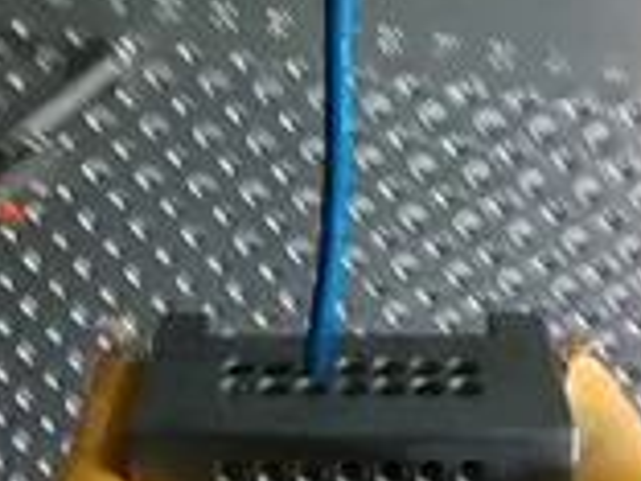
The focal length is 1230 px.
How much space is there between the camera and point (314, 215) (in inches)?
18.07

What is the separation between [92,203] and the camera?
0.464 m

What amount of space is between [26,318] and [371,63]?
6.64 inches

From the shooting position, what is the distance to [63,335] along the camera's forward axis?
1.596ft

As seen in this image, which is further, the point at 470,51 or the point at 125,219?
the point at 125,219

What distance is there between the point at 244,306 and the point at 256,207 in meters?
0.041

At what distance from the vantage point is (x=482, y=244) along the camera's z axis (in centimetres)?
45.8

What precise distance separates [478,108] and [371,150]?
0.041 m

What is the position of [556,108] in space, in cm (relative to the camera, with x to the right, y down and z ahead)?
(8.4, -4.7, 43.8)

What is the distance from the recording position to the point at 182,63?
1.455ft

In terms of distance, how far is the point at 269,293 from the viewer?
1.547ft

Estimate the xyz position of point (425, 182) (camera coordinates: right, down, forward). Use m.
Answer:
(0.038, -0.021, 0.451)

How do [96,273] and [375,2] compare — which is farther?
[96,273]

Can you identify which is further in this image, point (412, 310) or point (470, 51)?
point (412, 310)

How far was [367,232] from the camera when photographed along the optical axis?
18.09 inches

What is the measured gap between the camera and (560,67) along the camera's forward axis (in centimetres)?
43.3

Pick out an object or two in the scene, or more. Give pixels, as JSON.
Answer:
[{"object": "blue cable", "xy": [338, 76]}, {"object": "grey connector", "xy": [351, 392]}]

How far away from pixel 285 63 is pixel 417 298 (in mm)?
102
